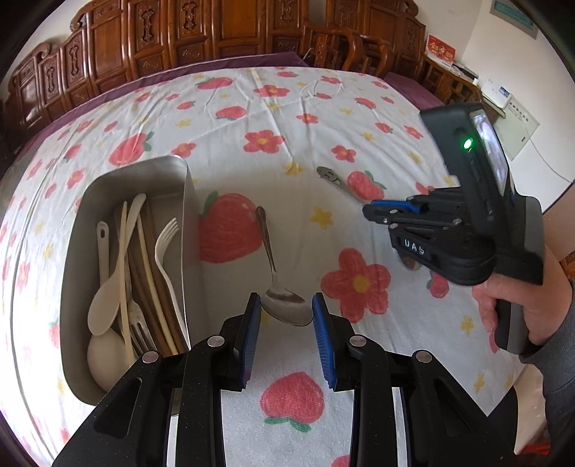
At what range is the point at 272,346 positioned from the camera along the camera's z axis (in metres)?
0.161

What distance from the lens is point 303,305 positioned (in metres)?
0.127

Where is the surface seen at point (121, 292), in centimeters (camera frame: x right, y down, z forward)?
(-13.9, 4.0, 14.4)

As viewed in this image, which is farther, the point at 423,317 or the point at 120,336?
the point at 423,317

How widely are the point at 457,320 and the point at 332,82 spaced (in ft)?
1.748

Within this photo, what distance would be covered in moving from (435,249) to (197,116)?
36.5 cm

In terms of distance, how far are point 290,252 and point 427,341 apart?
163 millimetres

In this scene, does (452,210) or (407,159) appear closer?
(452,210)

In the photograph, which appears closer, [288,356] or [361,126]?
[288,356]

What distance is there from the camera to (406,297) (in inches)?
7.46

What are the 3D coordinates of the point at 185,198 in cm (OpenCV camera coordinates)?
(-7.7, -3.5, 15.3)

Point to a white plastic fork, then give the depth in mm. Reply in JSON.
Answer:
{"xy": [160, 248], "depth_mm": 167}

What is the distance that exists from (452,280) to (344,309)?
9.5 cm

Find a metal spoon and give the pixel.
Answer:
(275, 284)

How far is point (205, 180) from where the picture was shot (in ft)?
0.757

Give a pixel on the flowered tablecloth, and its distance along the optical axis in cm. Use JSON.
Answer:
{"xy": [252, 108], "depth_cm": 31.4}

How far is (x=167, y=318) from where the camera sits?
6.15 inches

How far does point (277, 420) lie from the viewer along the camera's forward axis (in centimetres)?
13.2

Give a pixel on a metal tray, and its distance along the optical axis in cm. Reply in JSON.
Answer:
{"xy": [186, 222], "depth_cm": 15.1}

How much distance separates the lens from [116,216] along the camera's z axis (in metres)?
0.191

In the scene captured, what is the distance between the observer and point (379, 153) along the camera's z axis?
288 mm
